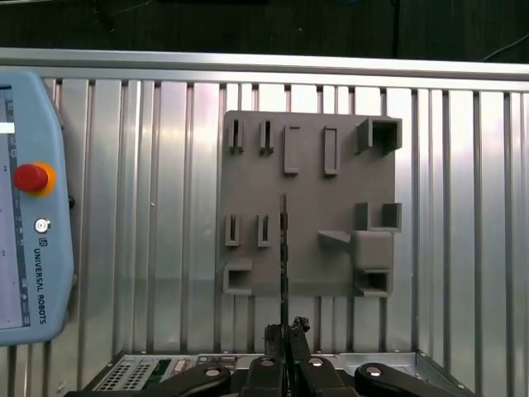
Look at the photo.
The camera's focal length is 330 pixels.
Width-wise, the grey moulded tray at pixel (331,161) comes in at 20.1 centimetres.
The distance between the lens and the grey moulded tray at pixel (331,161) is 38.3 centimetres.
